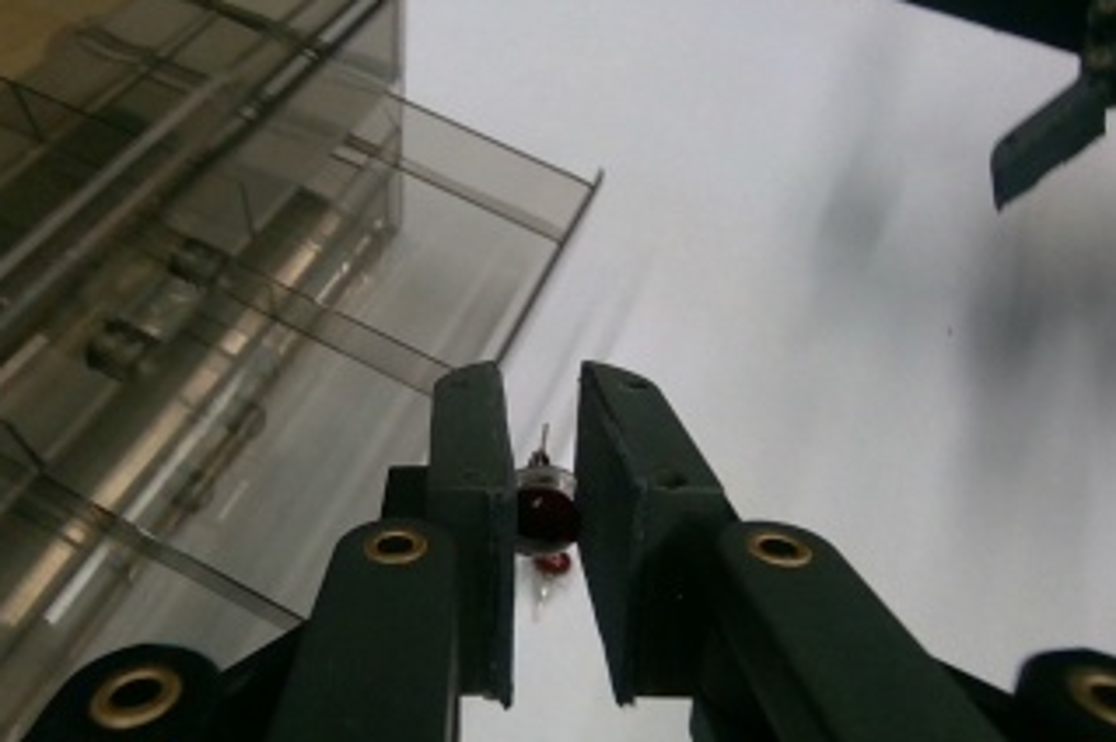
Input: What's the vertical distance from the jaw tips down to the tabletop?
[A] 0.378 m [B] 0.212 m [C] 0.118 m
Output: C
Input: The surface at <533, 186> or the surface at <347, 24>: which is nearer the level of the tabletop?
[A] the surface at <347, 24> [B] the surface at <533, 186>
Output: B
